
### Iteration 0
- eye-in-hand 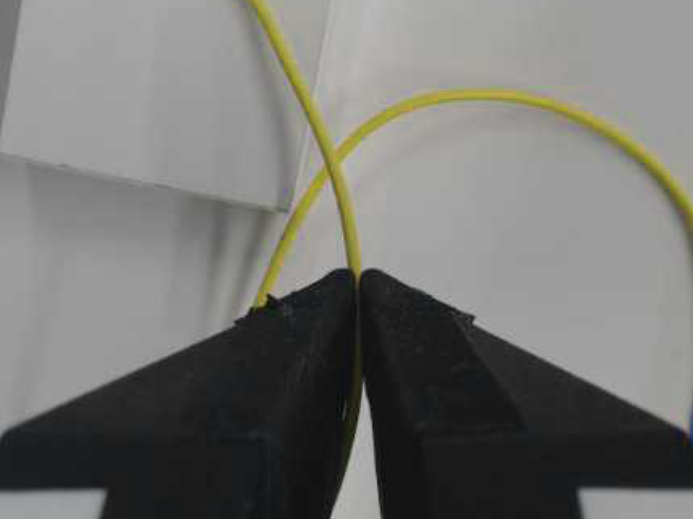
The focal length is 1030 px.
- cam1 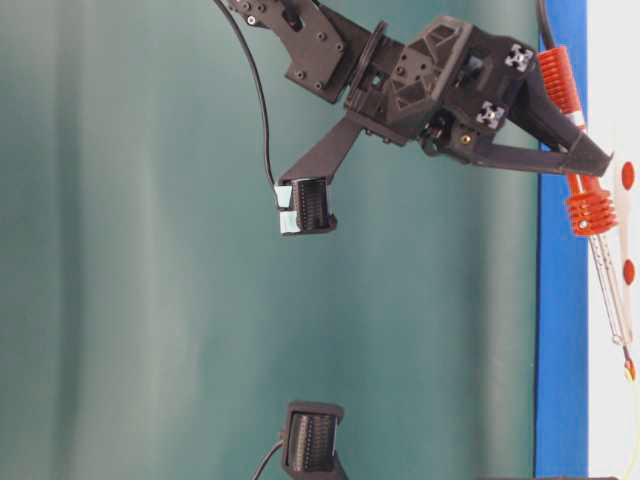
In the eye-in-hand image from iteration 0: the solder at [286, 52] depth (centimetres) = 17.1

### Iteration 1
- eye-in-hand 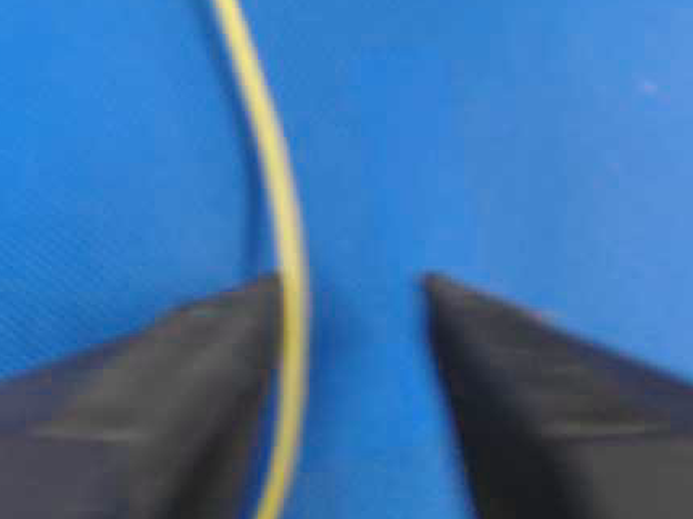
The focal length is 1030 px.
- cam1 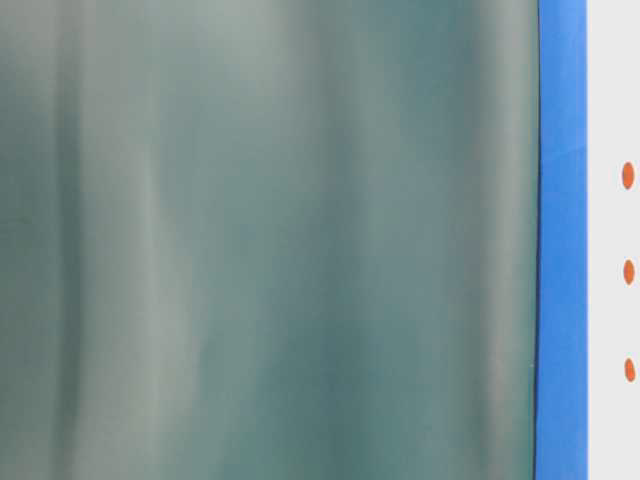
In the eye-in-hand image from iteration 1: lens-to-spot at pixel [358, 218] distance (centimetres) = 16.1
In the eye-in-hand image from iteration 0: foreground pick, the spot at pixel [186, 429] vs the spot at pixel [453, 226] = spot at pixel [186, 429]
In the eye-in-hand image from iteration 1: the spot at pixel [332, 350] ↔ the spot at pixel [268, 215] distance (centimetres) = 2.6
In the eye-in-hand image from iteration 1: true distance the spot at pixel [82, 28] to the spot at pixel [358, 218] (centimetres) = 5.0
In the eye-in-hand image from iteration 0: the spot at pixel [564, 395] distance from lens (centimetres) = 8.9
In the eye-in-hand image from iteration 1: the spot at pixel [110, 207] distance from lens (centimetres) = 14.9
